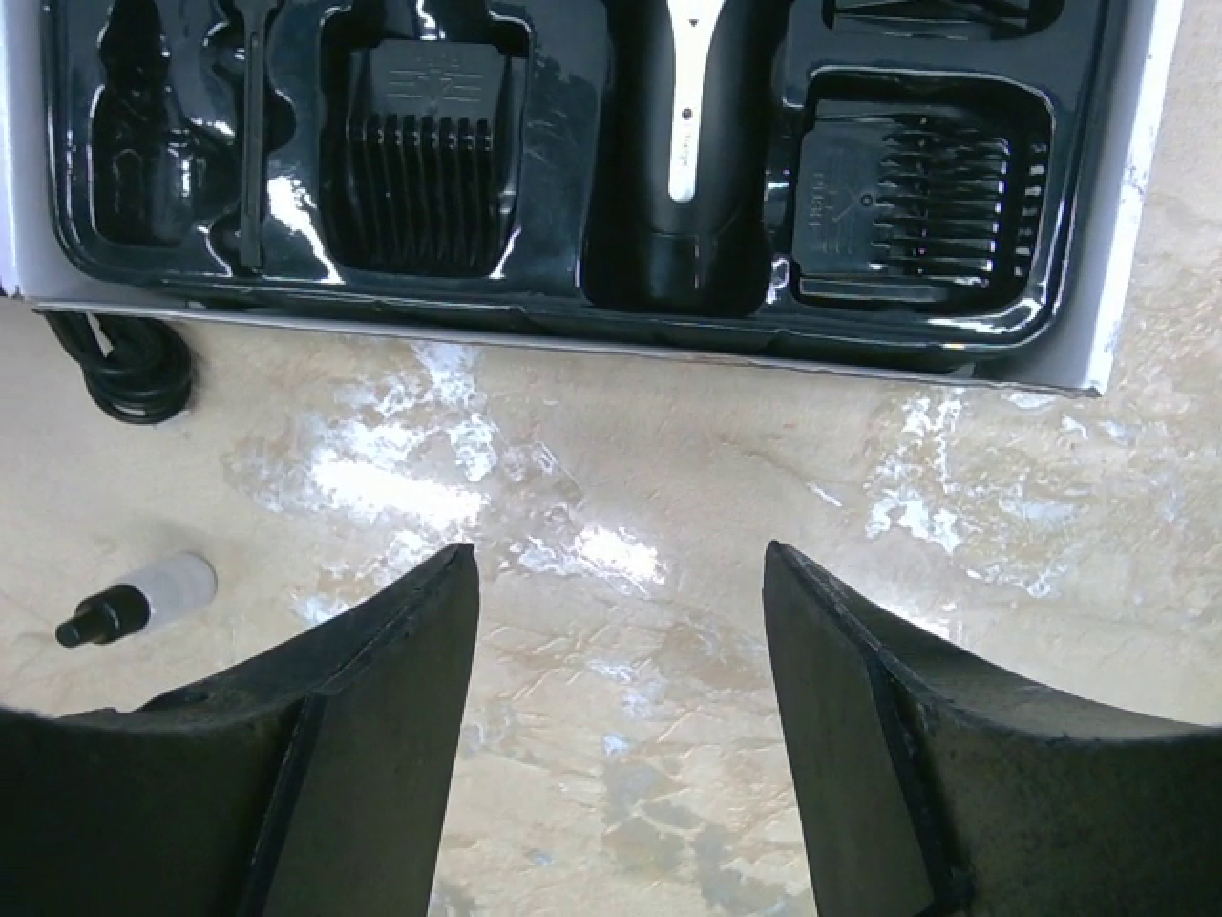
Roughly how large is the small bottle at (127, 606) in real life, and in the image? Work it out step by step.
Actual size ≈ 5.4 cm
Edges: (56, 636), (212, 571)
Size in pixels = √((212 - 56)² + (636 - 571)²) = 169 px
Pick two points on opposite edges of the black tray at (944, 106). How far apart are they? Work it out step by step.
Actual size ≈ 25.1 cm
Edges: (54, 185), (1081, 185)
Size in pixels = 1081 - 54 = 1027 px
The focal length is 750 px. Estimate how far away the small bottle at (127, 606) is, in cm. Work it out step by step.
Distance = focal length × actual size / size in pixels = 750 × 5.4 / 169 = 24.0 cm
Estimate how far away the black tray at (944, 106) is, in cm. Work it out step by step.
Distance = focal length × actual size / size in pixels = 750 × 25.1 / 1027 = 18.3 cm
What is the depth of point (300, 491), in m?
0.26
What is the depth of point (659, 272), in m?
0.19
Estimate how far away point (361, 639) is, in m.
0.09
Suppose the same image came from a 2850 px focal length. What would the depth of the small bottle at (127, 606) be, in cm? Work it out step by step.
Distance = focal length × actual size / size in pixels = 2850 × 5.4 / 169 = 91.1 cm
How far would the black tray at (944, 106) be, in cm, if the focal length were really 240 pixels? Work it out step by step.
Distance = focal length × actual size / size in pixels = 240 × 25.1 / 1027 = 5.9 cm
